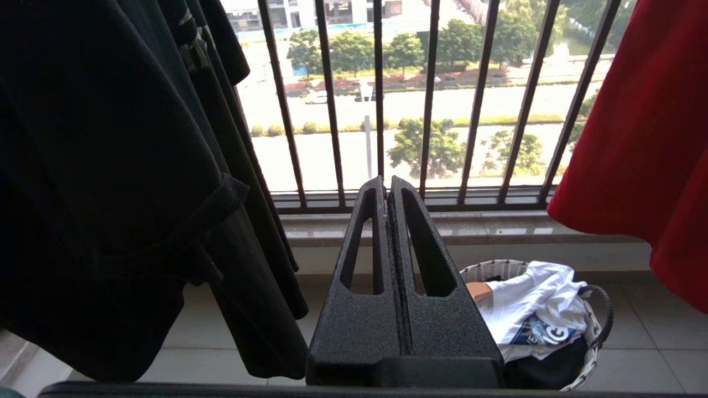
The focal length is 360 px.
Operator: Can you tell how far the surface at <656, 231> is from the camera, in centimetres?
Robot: 55.9 centimetres.
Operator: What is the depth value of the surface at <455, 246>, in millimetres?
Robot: 1293 millimetres.
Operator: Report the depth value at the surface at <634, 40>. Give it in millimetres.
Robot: 501 millimetres.
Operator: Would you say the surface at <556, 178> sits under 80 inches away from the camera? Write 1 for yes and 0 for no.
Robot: 1
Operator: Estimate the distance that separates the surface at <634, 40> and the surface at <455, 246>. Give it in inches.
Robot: 34.6 inches.
